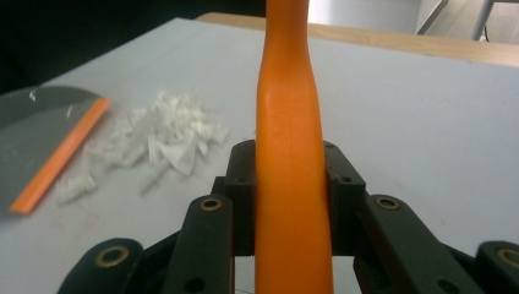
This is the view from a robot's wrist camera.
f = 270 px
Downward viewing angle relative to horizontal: 44 deg
